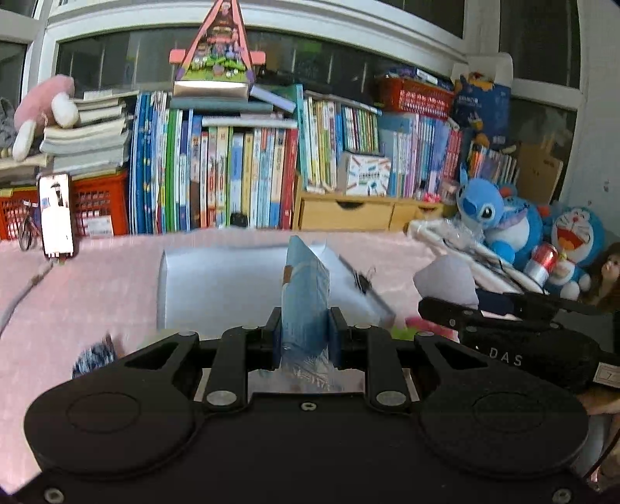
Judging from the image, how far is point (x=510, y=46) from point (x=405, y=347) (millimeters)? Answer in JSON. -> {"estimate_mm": 1249}
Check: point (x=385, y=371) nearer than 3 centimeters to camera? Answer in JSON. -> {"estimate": false}
